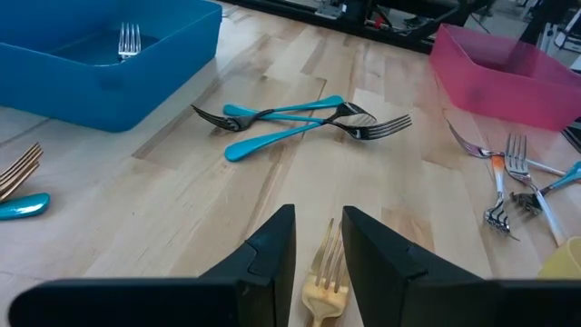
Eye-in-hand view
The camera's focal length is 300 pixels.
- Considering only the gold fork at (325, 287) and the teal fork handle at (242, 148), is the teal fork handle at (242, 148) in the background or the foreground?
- the background
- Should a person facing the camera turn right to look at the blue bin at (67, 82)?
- yes
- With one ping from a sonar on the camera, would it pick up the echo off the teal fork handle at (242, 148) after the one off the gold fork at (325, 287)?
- yes
